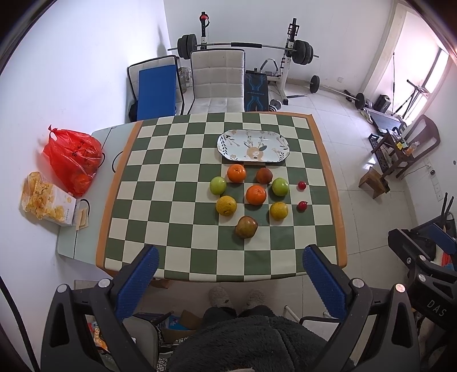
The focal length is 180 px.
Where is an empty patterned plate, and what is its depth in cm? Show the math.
Position in the image: (253, 146)
Edge pixels: (216, 144), (289, 147)
Span in pixels = sqrt((289 - 216)**2 + (147 - 144)**2) = 73 px
Physical span ~ 28.2 cm
Depth = focal length * physical span / span in pixels = 180 * 28.2 / 73 = 69.5 cm
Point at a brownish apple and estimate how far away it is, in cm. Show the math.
Position in the image: (246, 226)
Edge pixels: (241, 238), (251, 217)
Span in pixels = sqrt((251 - 241)**2 + (238 - 217)**2) = 23 px
Physical span ~ 6.6 cm
Depth = focal length * physical span / span in pixels = 180 * 6.6 / 23 = 51.7 cm
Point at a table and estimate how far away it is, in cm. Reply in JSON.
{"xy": [176, 229], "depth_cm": 53.0}
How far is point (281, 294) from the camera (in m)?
1.045
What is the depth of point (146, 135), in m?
0.699
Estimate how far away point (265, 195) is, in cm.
54.1
